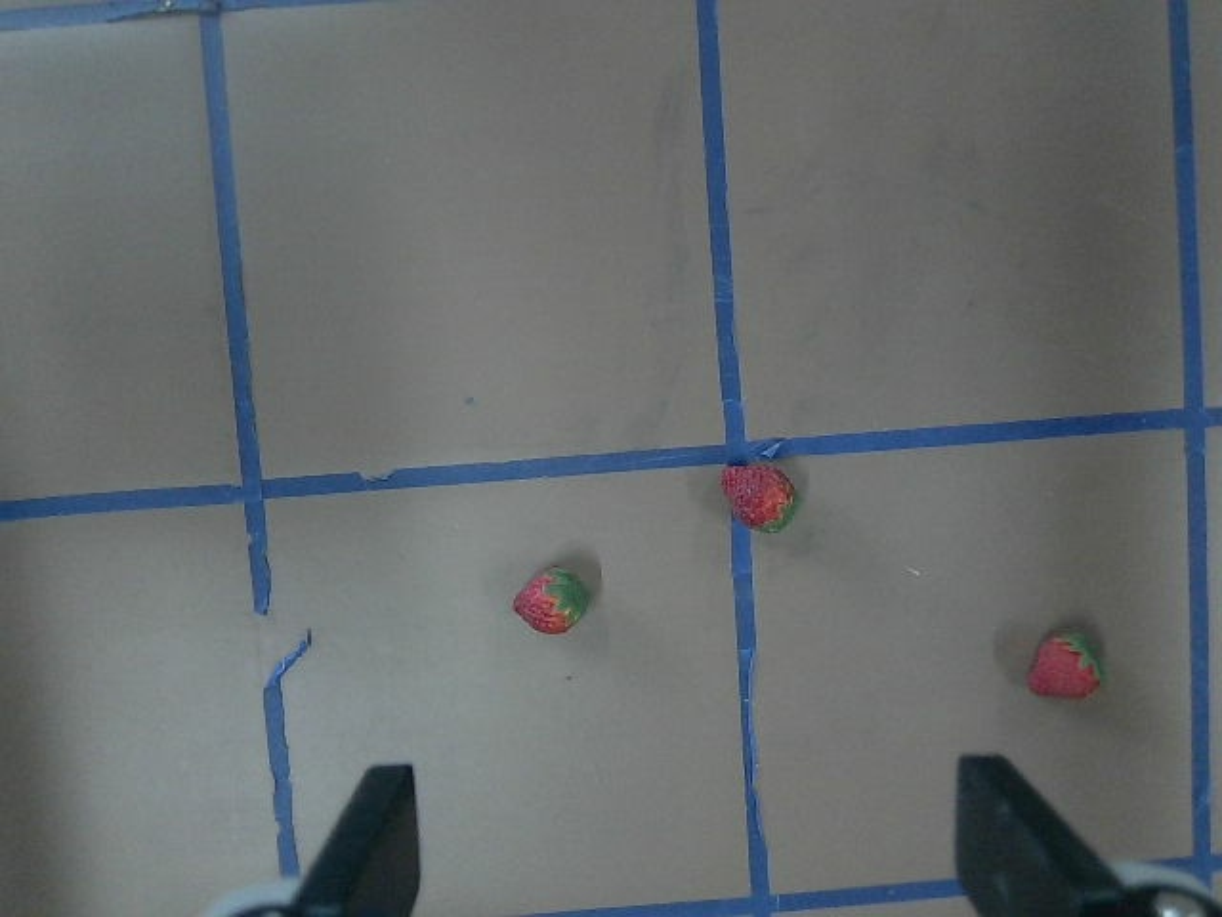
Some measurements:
[request] From this vantage point, how far off is the strawberry at (760, 495)? Measure in cm. Just the number.
[reply] 41.9
[request] How wide does the hand have to open to take the strawberry at (760, 495)? Measure in cm. Just the number.
[reply] 3.2
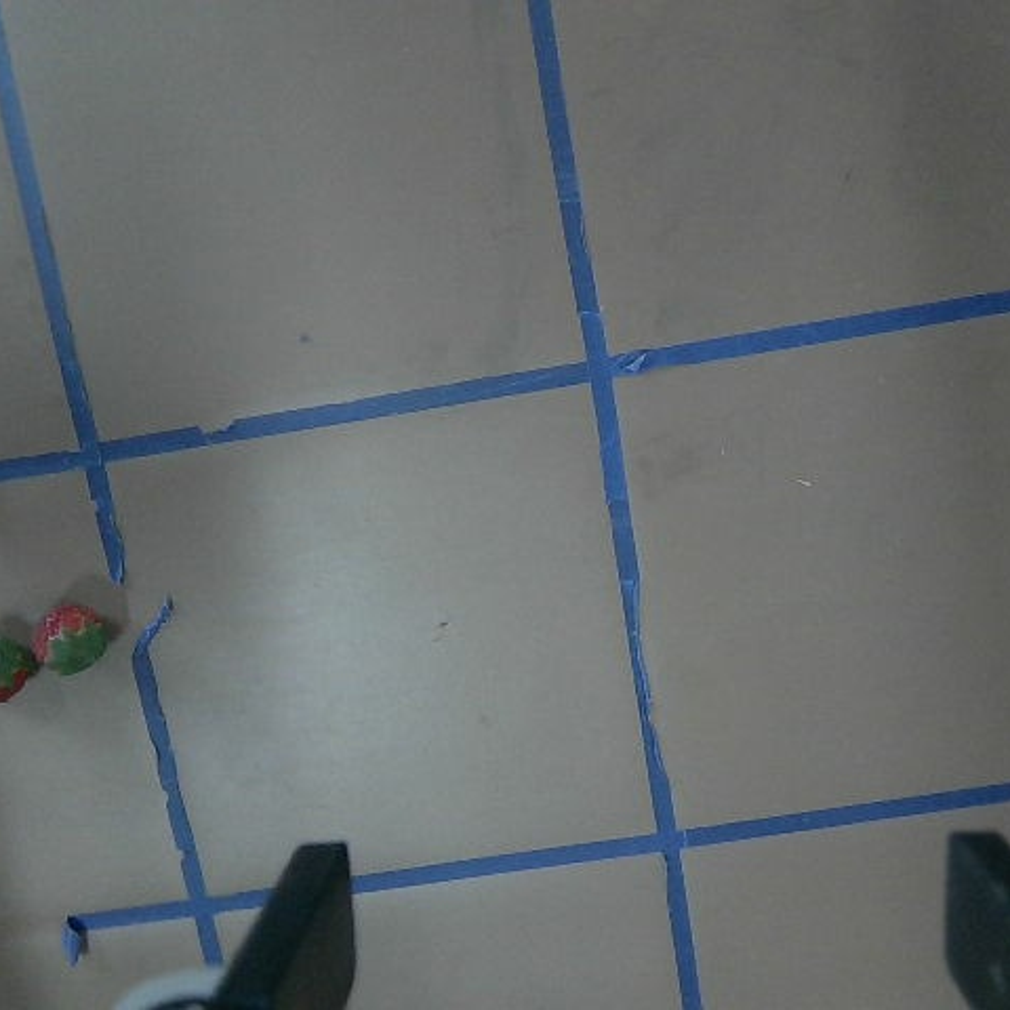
[request] From this vantage point, how far off is the strawberry at (68, 640)? Measure in cm. Just the number.
[reply] 44.5
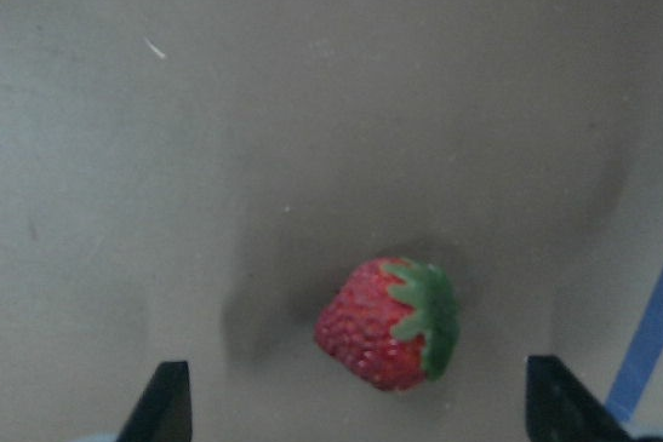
[request] From this vantage point, how far off is the strawberry at (389, 325)? Measure in cm. Just the number.
[reply] 12.8
